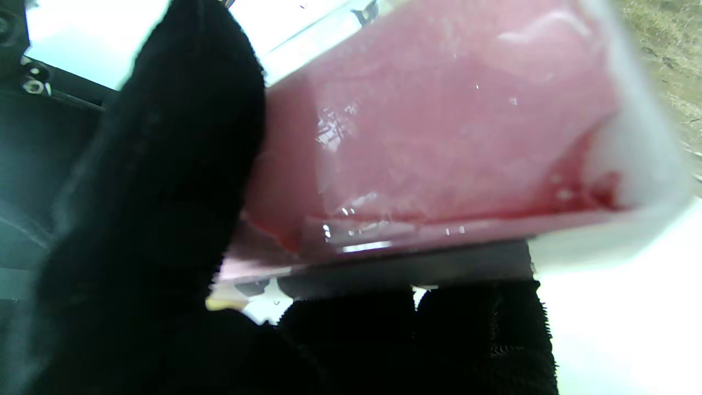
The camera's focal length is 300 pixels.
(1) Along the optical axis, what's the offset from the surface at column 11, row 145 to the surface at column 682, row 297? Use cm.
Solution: The gap is 22.6 centimeters.
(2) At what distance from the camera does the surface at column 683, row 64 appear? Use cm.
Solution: 22.0 centimeters from the camera.
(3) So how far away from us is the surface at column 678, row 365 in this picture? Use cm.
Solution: 37.7 centimeters.
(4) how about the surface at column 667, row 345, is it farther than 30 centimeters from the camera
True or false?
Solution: true
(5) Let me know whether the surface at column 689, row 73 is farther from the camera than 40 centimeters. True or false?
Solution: false
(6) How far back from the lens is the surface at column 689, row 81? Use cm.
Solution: Its depth is about 23.1 centimeters.
